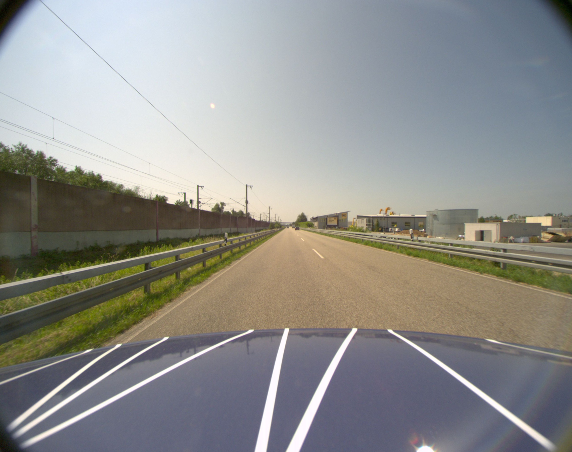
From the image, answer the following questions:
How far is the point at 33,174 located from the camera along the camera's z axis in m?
32.9

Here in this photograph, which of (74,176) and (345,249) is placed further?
(74,176)

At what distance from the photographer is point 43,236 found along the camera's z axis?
837cm

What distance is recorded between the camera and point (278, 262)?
9384 mm

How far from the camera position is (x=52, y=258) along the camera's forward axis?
8413 millimetres

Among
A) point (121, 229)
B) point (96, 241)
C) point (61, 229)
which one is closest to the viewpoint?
point (61, 229)

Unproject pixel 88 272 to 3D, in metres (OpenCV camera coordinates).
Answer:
(-7.75, 1.71, 7.84)

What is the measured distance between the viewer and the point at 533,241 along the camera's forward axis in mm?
38850

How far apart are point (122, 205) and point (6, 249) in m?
5.49

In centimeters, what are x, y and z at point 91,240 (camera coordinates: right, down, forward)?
(-1012, 63, 1037)

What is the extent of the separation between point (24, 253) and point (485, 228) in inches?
2439

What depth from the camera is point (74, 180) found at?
41.2 m

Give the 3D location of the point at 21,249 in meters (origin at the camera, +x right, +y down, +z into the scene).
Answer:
(-10.15, 0.83, 7.66)

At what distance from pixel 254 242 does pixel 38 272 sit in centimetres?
1407

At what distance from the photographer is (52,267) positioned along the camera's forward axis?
8.04m

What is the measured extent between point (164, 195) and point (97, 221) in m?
65.9

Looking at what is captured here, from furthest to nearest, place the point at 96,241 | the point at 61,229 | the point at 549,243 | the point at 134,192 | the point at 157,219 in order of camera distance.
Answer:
the point at 134,192, the point at 549,243, the point at 157,219, the point at 96,241, the point at 61,229

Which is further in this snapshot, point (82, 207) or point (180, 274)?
point (82, 207)

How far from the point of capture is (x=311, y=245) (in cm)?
1620

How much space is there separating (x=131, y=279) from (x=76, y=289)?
14.6 ft

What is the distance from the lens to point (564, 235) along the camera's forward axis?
40.2 meters

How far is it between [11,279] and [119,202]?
648 cm
